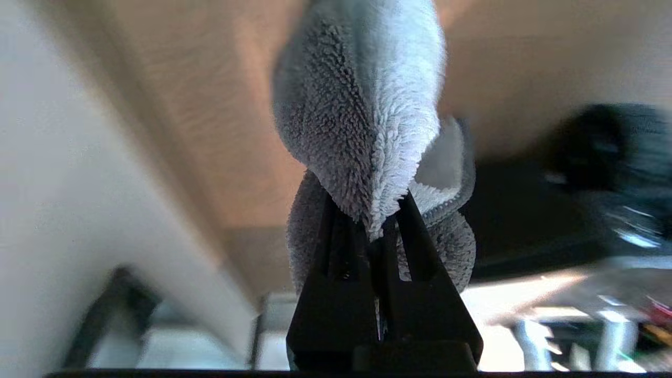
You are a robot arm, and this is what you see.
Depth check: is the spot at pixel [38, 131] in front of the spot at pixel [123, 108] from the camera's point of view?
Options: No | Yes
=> Yes
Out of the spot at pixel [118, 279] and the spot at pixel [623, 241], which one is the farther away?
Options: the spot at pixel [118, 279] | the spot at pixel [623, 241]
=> the spot at pixel [118, 279]
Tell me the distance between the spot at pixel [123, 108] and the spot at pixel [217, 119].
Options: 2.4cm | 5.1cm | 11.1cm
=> 11.1cm
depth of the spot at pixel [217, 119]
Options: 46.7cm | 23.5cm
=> 46.7cm
